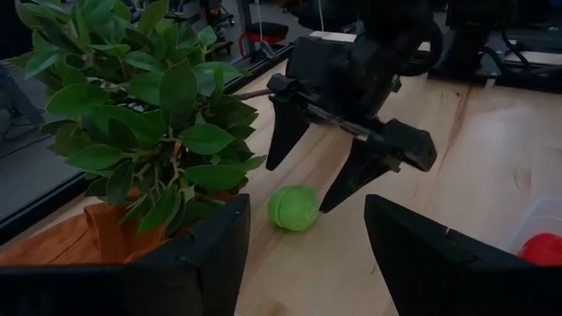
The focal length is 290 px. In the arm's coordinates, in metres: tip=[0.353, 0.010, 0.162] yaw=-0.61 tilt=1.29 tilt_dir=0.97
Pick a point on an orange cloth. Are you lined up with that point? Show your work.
Orange cloth: pixel (106, 236)
Where the gripper would land if lowered vertically: below the image
Gap right in the image ≈ -0.189 m
Gap up in the image ≈ 0.103 m
Image right, in the arm's axes = (cos(yaw), sin(yaw)) = (cos(-0.61), sin(-0.61)) = (0.820, -0.573)
Image up, in the arm's axes = (-sin(yaw), cos(yaw)) = (0.573, 0.820)
Move = gap right × image right + gap up × image up = -0.189 × (0.820, -0.573) + 0.103 × (0.573, 0.820) = (-0.096, 0.193) m
New position = tip + move = (0.353, 0.010) + (-0.096, 0.193) = (0.257, 0.203) m
Length of the move = √((-0.096)² + 0.193²) = 0.216 m
Lined up (within 0.02 m)? 0.216 ≥ 0.02, so no
